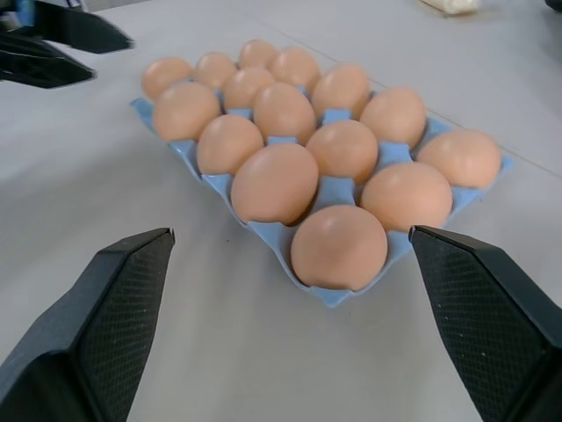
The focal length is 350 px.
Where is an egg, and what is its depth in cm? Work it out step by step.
Location: (276, 182)
Edges: (233, 179), (316, 186)
Apparent size = √((316 - 233)² + (186 - 179)²) = 83 px
Physical size ≈ 4.4 cm
Depth = focal length × physical size / apparent size = 350 × 4.4 / 83 = 18.6 cm
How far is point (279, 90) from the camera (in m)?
0.234
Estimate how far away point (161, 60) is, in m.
0.317
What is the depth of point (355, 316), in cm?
16.9
